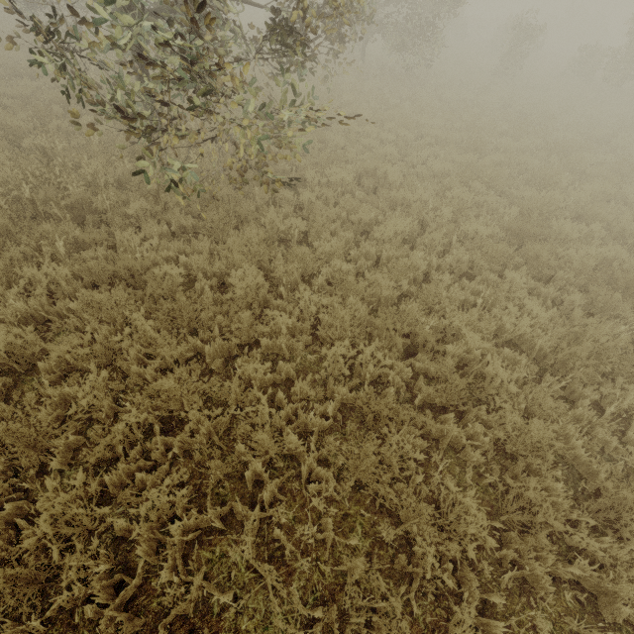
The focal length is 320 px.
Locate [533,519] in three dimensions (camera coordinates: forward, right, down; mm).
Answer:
(3123, 2132, 1996)

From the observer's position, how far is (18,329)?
3.83 m

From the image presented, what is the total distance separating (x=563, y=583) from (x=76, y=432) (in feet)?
17.4

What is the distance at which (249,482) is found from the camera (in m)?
3.31

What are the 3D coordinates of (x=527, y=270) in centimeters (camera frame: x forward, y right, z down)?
(583, 387, -85)

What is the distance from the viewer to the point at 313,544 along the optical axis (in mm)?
3092

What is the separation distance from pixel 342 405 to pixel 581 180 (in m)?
10.8

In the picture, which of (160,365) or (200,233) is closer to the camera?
(160,365)

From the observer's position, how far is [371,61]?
18.0 metres

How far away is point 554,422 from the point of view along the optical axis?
13.4 feet

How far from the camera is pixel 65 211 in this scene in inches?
226

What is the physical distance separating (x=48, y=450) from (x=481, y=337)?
5.73 meters

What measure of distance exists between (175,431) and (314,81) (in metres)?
16.6

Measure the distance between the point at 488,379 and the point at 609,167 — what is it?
9549 millimetres

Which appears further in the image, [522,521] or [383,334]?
[383,334]

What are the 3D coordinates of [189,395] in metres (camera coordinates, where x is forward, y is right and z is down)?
(3.73, -1.50, 0.93)

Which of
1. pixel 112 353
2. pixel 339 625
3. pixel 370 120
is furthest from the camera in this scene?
pixel 370 120

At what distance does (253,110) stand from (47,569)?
223 inches

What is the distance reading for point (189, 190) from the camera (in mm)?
4531

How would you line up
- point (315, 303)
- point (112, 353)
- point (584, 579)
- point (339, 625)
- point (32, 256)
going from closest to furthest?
point (339, 625), point (584, 579), point (112, 353), point (315, 303), point (32, 256)

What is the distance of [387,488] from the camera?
10.1 feet

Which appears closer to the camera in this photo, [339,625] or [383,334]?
[339,625]

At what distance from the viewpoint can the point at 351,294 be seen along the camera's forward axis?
16.9 ft
